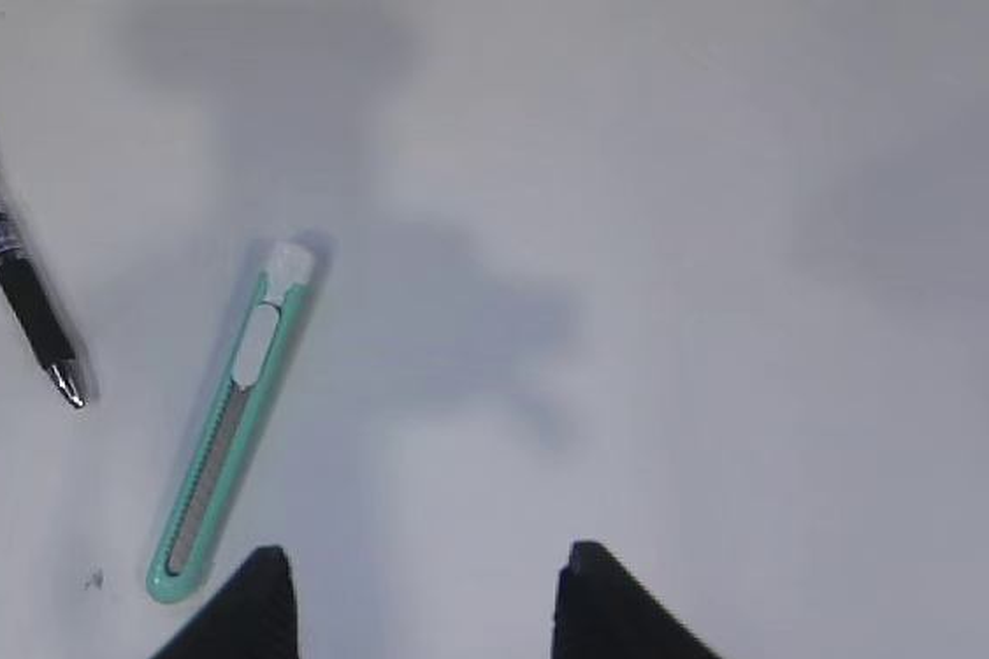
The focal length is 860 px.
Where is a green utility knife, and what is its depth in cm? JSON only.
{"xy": [241, 403], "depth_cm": 28.9}
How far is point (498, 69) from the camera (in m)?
0.297
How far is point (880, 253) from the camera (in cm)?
29.0
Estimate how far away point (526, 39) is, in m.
0.297
